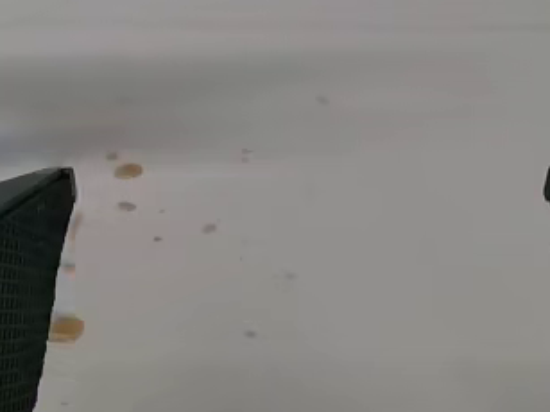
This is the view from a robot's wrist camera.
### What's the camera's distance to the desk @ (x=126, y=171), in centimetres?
22.0 cm.

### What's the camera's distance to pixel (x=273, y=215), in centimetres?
20.5 cm.

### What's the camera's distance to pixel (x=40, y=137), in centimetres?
23.2 cm.

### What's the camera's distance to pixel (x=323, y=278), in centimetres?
18.5 cm.

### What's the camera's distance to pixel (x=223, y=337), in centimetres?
16.7 cm.

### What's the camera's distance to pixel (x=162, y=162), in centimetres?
22.4 cm.

